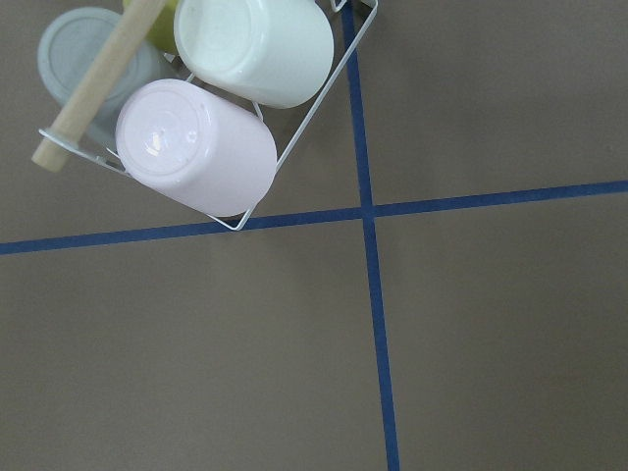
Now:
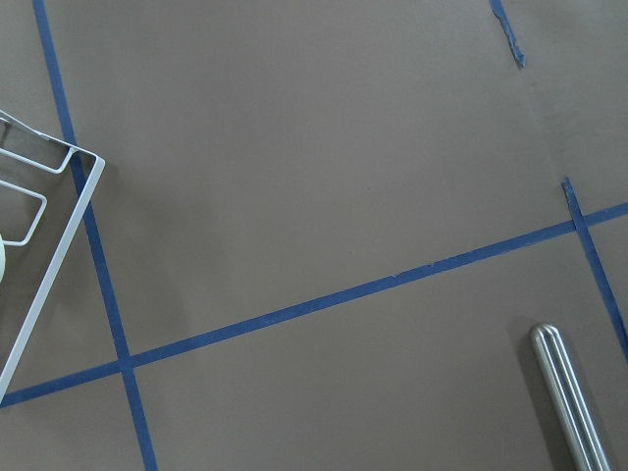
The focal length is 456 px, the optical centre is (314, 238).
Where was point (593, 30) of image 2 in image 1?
out of view
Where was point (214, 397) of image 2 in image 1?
[448, 260]
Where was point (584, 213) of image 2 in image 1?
out of view
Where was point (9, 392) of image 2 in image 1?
[253, 216]
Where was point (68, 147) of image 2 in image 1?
out of view
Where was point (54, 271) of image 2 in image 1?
[313, 110]
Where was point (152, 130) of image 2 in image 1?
out of view
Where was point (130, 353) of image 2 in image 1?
[374, 203]
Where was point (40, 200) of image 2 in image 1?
hidden
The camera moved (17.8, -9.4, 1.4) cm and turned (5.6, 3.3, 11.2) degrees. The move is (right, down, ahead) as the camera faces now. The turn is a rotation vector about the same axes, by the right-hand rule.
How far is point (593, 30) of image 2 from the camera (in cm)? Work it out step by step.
Match in image 1: out of view, so can't triangulate
Depth by eye ≈ 41.3 cm
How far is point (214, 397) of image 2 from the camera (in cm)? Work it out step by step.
Match in image 1: (448, 260)
Lens distortion: small
Without the rotation = (448, 260) rotated by (-5.6, -3.3, -11.2) degrees = (427, 280)
Disparity in x = 427 − 214 = 213 px
Pixels from centre = 427 − 314 = 113 px
Depth = (focal length × move right − pixels from centre × move ahead) / disparity = (456 × 17.8 − 113 × 1.4) / 213 = (8116.8 − 158.2) / 213 = 7958.6 / 213 = 37.4 cm
